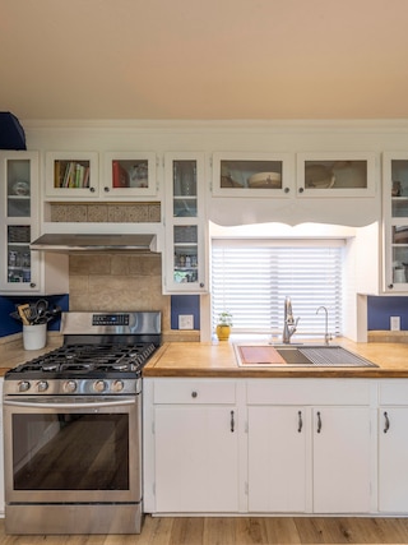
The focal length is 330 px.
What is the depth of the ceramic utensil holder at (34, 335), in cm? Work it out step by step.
Edges: (34, 324), (34, 350)
True size: about 18.5 cm
Size in the image = 350 - 324 = 26 px
Depth = focal length * true size / size in the image = 330 * 18.5 / 26 = 234.8 cm
